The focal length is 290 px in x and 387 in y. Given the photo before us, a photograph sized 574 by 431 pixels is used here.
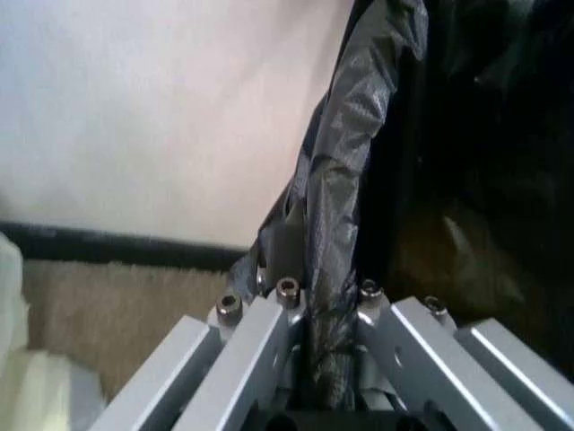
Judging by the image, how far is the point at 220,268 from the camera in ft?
1.71

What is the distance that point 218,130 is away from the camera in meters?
0.39

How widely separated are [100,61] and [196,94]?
0.10 metres

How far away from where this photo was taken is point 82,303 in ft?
1.38

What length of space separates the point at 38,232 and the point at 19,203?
0.04 m

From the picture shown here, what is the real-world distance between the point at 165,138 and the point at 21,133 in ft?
0.52

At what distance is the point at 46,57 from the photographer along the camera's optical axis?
0.978ft

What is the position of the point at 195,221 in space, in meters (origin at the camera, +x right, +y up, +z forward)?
(-0.145, -0.003, 0.470)

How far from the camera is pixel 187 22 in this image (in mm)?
306

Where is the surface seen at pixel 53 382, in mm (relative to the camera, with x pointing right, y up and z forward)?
(-253, -134, 317)

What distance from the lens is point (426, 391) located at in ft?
0.23

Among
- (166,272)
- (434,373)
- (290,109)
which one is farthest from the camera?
(166,272)

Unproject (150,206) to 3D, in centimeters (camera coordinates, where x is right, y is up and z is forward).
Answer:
(-20.2, 1.3, 43.6)

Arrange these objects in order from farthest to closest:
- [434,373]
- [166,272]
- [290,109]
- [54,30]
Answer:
[166,272], [290,109], [54,30], [434,373]

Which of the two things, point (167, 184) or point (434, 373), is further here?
point (167, 184)

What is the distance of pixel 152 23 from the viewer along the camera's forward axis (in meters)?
0.30

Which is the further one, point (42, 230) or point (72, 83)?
point (42, 230)

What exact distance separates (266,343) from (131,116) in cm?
35.1

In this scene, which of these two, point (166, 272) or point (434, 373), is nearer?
point (434, 373)

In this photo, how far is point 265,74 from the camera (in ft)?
1.16

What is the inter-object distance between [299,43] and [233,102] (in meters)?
0.10

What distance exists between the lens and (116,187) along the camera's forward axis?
1.327ft

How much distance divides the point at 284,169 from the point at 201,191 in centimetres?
12.8
